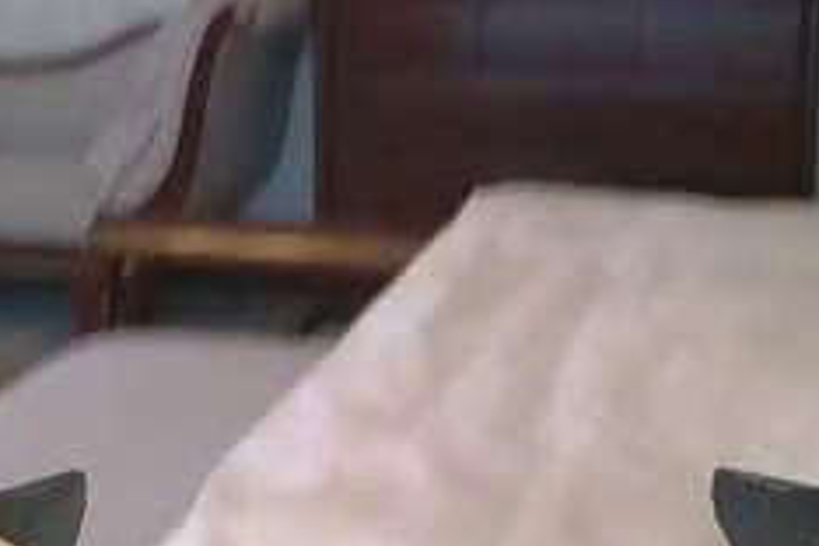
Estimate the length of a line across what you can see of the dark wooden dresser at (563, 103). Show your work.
True size ≈ 108.1 cm
Edges: (316, 103), (817, 103)
Size in pixels = 817 - 316 = 501 px
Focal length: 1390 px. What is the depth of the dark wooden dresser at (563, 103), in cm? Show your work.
Distance = focal length × true size / size in pixels = 1390 × 108.1 / 501 = 299.9 cm
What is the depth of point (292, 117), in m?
3.290
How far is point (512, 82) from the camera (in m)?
3.028
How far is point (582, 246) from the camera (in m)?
1.405
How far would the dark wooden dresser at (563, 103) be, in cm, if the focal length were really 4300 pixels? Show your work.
Distance = focal length × true size / size in pixels = 4300 × 108.1 / 501 = 927.8 cm
